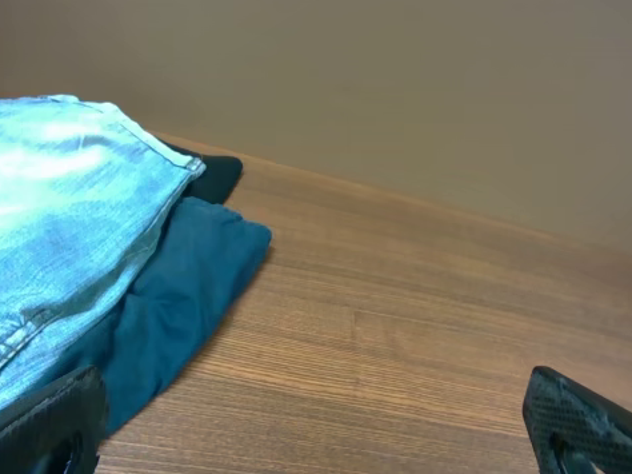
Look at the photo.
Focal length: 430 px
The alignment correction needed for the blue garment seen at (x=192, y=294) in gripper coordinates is 9.4 centimetres to the left and 11.0 centimetres down.
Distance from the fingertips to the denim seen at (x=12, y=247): 26.8 centimetres.
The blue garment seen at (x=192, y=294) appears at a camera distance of 32.4 centimetres.
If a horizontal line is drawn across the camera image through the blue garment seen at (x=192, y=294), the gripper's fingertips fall below it.
